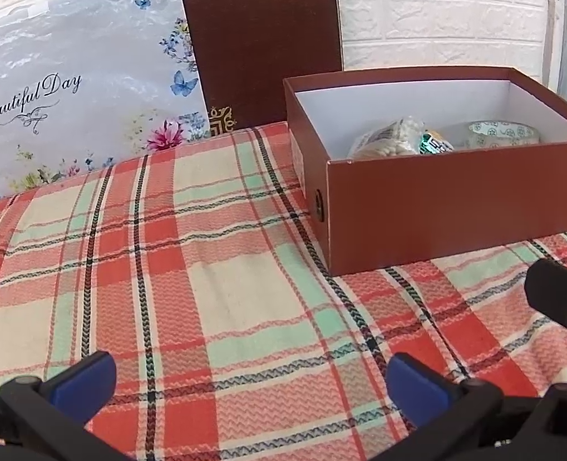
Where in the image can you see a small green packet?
[435,144]

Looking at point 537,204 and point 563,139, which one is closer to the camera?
point 537,204

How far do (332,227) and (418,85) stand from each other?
0.738 ft

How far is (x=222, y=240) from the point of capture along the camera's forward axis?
1.202 feet

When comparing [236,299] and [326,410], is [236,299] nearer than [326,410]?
No

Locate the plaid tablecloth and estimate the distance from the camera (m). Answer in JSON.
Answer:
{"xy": [177, 279], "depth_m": 0.326}

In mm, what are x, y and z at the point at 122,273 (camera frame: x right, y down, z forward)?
(-138, 36, 338)

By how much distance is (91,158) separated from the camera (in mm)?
524

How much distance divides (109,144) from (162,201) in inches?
6.70

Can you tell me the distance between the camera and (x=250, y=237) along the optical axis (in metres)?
0.366

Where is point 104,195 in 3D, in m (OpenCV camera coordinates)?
(-0.205, -0.043, 0.448)

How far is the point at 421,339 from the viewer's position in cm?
26.1

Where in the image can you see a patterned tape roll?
[502,133]

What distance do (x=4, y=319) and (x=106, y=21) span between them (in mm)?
368

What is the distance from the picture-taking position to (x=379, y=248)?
31.1 centimetres

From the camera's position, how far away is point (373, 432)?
210mm

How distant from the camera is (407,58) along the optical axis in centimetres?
60.1

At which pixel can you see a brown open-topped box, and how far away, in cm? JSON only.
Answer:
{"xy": [455, 204], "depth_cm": 29.1}

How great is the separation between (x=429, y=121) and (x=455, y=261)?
0.612ft

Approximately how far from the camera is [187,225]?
1.271 feet

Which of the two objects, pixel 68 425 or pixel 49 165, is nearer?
pixel 68 425
